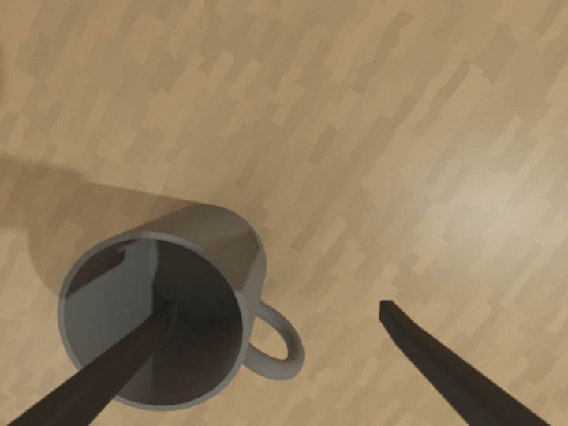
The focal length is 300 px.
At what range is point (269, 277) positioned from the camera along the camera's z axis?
21.6cm

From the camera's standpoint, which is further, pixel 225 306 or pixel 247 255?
pixel 225 306

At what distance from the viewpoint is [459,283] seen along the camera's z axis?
212 millimetres

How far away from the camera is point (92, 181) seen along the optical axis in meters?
0.208

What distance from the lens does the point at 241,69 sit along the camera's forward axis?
0.193 m

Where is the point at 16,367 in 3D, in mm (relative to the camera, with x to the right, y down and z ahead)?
(-211, 122, 235)

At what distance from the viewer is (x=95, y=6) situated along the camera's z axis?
7.46 inches

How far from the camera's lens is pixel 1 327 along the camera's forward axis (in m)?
0.230

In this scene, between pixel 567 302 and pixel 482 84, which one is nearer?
pixel 482 84

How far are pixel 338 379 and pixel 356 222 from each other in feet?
0.404

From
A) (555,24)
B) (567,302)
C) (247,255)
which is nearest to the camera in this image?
(247,255)

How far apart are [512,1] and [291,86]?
0.143 metres

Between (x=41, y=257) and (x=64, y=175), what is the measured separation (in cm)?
6.5

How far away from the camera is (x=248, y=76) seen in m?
0.193

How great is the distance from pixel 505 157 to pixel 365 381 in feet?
0.618

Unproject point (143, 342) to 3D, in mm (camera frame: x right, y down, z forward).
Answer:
(-45, 42, 95)

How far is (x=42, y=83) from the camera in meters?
0.198

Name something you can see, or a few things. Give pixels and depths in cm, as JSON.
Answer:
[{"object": "mug", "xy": [201, 294], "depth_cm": 21.5}]
